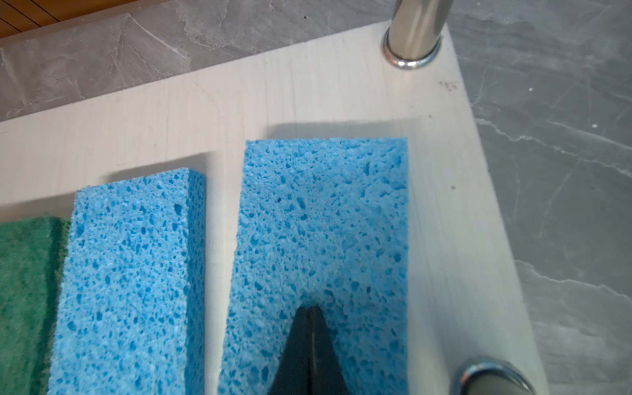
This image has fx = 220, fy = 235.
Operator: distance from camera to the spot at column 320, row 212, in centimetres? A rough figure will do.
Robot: 11 centimetres
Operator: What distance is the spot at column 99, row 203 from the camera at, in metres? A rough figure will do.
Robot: 0.13 metres
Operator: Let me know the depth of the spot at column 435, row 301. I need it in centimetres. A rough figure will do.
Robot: 10 centimetres
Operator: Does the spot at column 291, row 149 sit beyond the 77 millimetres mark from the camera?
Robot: yes
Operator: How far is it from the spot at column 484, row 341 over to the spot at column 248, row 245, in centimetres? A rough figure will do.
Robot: 11 centimetres
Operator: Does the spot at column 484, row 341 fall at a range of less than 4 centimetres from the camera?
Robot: no
